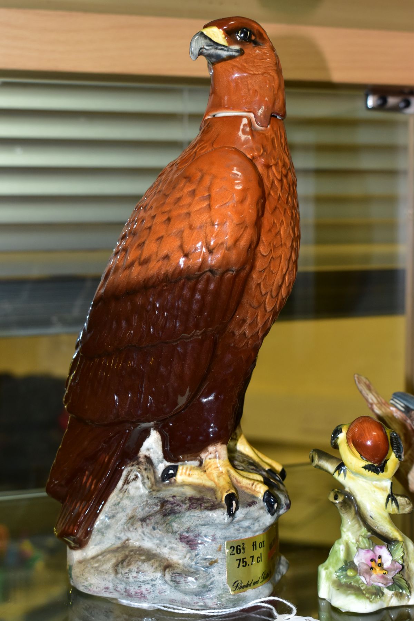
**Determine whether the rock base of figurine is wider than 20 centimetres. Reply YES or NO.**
NO

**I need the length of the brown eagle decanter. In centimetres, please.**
about 26.7 centimetres

